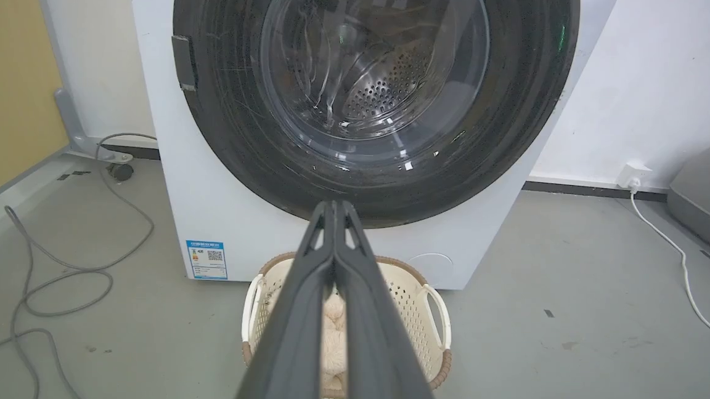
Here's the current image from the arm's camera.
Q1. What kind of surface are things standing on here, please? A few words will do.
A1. A smooth grey floor

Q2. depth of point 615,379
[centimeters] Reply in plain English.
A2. From the look of it, point 615,379 is 61 cm from the camera.

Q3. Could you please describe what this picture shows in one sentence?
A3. A gripper reaches over a cream basket with something soft and pale inside, in front of a front-loading washing machine, with cables lying on either side.

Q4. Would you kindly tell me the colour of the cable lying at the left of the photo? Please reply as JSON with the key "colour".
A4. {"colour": "grey"}

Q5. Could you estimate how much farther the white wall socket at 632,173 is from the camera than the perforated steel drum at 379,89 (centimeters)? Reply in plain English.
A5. The depth gap between the perforated steel drum at 379,89 and the farther white wall socket at 632,173 is 70 cm.

